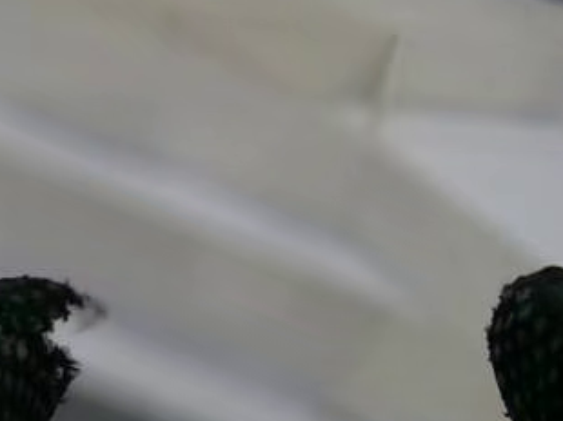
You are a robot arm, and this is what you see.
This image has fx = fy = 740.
By my estimate, pixel (496, 343) is 10cm from the camera.
By my estimate, pixel (556, 302) is 9cm from the camera.
By my estimate, pixel (529, 420) is 9cm from the camera.
By my estimate, pixel (531, 345) is 9cm from the camera.
By my estimate, pixel (511, 320) is 10cm from the camera.
